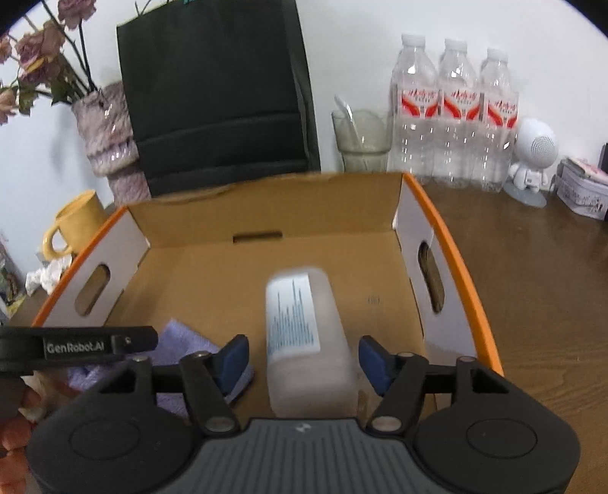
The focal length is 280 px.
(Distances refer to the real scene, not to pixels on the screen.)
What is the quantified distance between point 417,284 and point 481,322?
0.338 ft

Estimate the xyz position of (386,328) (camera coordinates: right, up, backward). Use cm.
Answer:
(6.3, -4.3, -21.0)

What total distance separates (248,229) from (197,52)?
237mm

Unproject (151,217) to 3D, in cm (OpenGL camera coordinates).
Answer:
(-18.6, 6.9, -30.2)

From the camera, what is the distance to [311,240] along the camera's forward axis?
0.986 feet

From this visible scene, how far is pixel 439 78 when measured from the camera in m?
0.277

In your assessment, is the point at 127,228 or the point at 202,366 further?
the point at 127,228

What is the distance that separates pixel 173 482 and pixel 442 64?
45.3 centimetres

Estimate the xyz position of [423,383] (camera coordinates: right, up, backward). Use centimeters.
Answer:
(3.7, -3.4, -7.7)

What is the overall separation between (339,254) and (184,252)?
0.597 ft

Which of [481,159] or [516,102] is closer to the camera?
[516,102]

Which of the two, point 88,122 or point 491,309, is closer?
point 491,309

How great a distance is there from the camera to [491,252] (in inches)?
10.32

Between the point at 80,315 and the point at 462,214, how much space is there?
0.462 meters

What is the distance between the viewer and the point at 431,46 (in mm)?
271

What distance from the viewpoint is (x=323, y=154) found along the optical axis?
16.68 inches

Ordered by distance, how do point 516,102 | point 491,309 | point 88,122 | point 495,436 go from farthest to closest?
point 88,122 > point 516,102 > point 491,309 > point 495,436

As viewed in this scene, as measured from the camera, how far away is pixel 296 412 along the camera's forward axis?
0.354 feet

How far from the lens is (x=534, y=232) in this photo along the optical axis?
0.913ft

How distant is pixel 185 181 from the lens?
368 mm

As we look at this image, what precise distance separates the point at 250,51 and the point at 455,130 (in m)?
0.283

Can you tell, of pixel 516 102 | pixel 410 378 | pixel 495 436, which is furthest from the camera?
pixel 516 102

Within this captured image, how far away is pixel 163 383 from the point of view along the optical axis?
8.0 centimetres
